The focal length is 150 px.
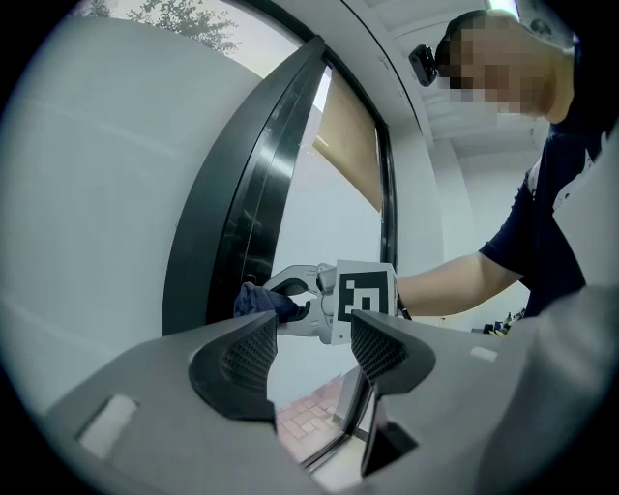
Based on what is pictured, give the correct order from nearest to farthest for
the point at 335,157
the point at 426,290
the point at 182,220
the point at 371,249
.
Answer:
the point at 182,220
the point at 426,290
the point at 335,157
the point at 371,249

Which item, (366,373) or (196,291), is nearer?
(366,373)

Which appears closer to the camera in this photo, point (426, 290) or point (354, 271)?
point (354, 271)

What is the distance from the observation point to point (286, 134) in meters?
0.323

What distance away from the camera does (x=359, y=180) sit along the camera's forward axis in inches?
23.99

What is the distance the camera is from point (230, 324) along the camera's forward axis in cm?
6.2

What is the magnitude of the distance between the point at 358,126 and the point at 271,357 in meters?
1.016

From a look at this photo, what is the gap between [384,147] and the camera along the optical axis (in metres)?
0.975

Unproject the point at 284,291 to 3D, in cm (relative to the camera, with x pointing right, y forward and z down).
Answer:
(-3.9, 21.4, 6.8)

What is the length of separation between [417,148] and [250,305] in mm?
1426

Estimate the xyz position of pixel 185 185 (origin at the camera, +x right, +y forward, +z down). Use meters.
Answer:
(-0.180, 0.162, -0.088)

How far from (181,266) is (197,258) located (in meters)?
0.024

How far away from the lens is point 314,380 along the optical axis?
0.394 metres

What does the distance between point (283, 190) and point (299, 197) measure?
6.1 cm

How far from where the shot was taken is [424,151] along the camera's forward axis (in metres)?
0.828

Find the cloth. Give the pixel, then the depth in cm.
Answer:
(259, 301), 17.0 cm

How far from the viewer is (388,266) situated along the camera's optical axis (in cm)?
12.8

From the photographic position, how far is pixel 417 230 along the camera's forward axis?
2.561ft
